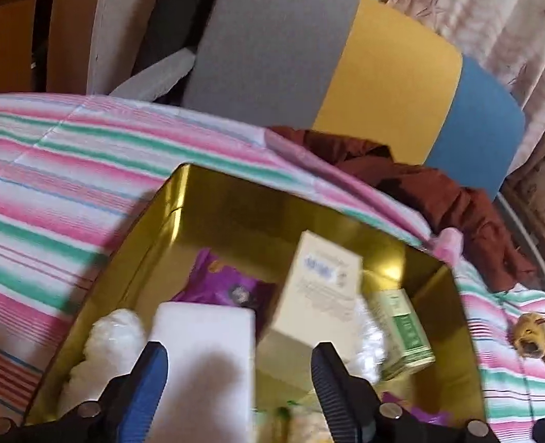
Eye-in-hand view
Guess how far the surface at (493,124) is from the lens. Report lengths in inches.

34.3

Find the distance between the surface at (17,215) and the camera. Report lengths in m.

0.210

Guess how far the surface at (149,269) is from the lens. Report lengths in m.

0.220

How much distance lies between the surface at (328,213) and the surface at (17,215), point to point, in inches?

10.9

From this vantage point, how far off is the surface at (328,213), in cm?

27.2

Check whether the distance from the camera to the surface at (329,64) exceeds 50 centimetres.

Yes

